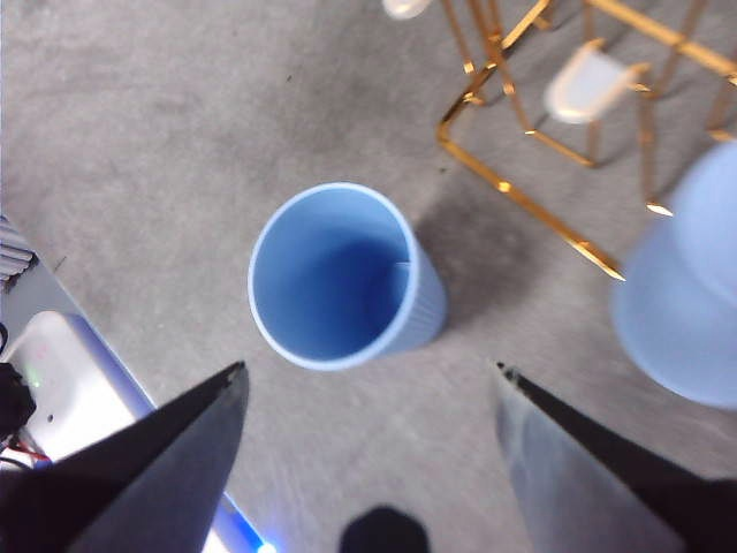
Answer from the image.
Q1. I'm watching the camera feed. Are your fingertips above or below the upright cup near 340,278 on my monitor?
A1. below

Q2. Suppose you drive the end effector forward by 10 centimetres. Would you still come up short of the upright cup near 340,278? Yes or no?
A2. yes

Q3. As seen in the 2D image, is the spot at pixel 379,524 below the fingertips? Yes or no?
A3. yes

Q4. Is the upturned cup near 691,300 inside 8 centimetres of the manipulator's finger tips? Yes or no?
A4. no

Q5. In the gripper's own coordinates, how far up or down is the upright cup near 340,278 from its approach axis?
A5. down 3.7 centimetres

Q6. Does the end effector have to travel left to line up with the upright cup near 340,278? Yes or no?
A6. yes

